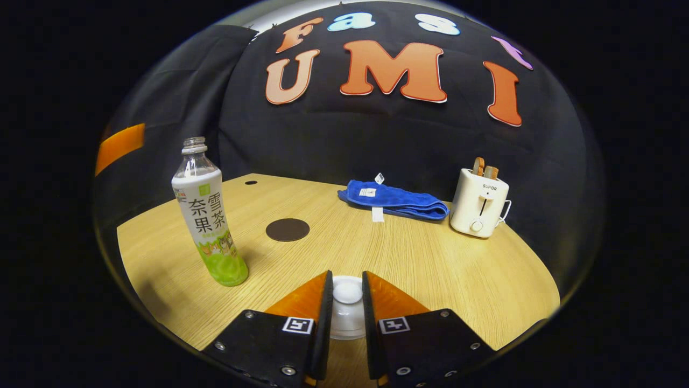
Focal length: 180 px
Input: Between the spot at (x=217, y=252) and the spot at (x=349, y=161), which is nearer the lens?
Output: the spot at (x=217, y=252)
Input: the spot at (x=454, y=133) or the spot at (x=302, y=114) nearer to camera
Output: the spot at (x=454, y=133)
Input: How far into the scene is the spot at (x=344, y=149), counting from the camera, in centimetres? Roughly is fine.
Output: 60 centimetres
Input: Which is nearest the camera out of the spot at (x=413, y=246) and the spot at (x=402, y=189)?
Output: the spot at (x=413, y=246)
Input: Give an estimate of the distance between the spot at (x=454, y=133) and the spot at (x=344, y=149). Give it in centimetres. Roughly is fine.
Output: 39 centimetres
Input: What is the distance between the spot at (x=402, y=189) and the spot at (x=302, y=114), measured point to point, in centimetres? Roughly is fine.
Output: 50 centimetres
